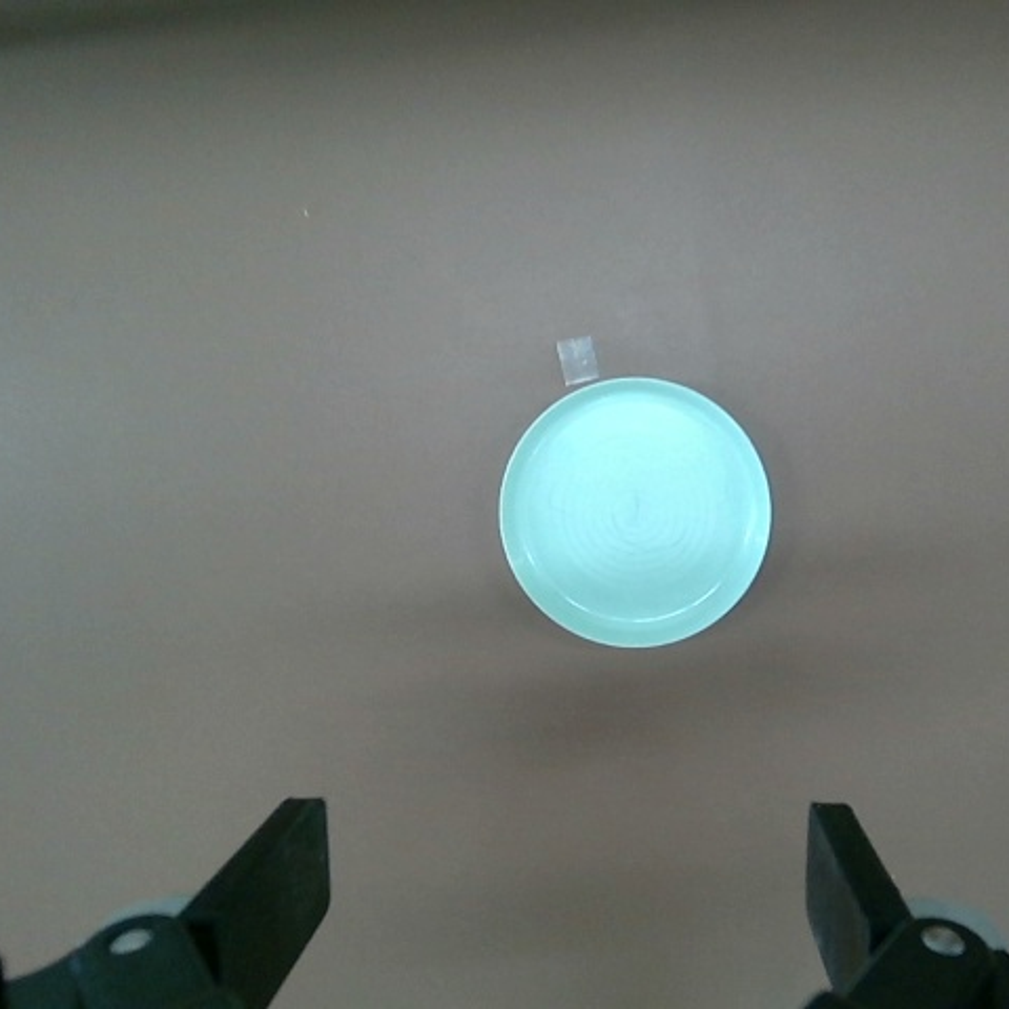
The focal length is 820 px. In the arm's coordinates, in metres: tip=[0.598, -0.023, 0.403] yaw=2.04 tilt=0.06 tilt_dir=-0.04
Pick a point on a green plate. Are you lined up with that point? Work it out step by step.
Green plate: at (637, 492)
Going straight down, the gripper lands at: (624, 523)
Error right in the picture ≈ 0.010 m
Error up in the picture ≈ 0.021 m
Picture right, in the arm's axes = (cos(yaw), sin(yaw)) = (cos(2.04), sin(2.04)) = (-0.452, 0.892)
Picture up, in the arm's axes = (-sin(yaw), cos(yaw)) = (-0.892, -0.452)
Move = error right × picture right + error up × picture up = 0.010 × (-0.452, 0.892) + 0.021 × (-0.892, -0.452) = (-0.023, -0.001) m
Target = tip + move = (0.598, -0.023) + (-0.023, -0.001) = (0.575, -0.024) m
Distance to move = √((-0.023)² + (-0.001)²) = 0.023 m
Lined up (within 0.02 m)? 0.023 ≥ 0.02, so no
